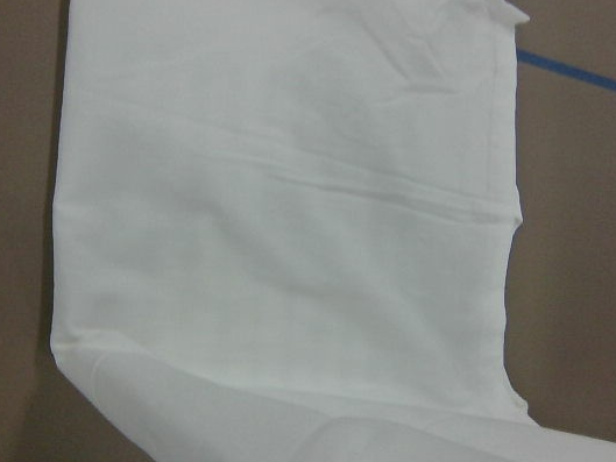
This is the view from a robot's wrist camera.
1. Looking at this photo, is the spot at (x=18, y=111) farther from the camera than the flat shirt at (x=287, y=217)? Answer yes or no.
no
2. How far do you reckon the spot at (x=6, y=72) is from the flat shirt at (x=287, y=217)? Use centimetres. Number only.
18
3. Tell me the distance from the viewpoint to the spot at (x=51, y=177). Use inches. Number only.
12
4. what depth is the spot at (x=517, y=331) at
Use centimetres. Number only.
45
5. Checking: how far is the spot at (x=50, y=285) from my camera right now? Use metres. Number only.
0.29
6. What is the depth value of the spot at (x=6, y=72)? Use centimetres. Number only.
29
